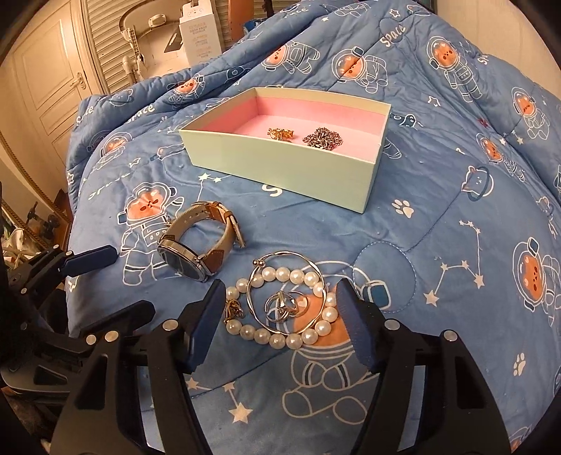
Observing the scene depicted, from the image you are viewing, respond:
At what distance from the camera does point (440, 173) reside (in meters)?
0.188

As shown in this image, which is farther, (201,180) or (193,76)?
(193,76)

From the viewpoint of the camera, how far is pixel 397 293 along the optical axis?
0.414 ft

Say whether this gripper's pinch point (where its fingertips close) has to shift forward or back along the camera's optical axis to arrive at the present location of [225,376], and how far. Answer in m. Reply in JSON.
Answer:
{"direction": "back", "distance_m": 0.029}

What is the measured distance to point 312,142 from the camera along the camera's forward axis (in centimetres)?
23.4

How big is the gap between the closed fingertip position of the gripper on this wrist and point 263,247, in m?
0.035

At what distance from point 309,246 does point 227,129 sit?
208 mm

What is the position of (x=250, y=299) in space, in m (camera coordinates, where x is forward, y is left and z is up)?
(0.132, 0.019, -0.047)

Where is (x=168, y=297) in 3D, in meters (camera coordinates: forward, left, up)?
(0.133, 0.079, -0.051)

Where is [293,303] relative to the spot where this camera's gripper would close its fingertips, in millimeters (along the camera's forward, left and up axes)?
(1, -7, -12)

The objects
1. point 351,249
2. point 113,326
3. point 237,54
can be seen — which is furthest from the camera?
point 237,54

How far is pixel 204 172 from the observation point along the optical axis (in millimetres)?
222

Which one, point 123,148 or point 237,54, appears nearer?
point 123,148

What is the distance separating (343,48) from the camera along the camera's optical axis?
0.919 ft

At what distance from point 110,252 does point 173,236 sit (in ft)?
0.225

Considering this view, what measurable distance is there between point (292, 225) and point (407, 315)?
0.108 metres

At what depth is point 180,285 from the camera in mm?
140

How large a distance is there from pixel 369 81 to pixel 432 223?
289mm

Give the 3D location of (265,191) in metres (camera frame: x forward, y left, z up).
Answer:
(0.192, 0.013, 0.031)

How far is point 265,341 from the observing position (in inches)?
4.47

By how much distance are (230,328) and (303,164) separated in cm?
12.6

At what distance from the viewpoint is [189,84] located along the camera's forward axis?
1.153 feet

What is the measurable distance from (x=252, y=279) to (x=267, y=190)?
0.286 feet

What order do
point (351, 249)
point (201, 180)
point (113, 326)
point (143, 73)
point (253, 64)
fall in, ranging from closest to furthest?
1. point (113, 326)
2. point (351, 249)
3. point (201, 180)
4. point (253, 64)
5. point (143, 73)

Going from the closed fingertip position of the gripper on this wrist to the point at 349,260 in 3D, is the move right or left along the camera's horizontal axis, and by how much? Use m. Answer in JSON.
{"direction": "right", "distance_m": 0.048}

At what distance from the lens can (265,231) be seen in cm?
16.3
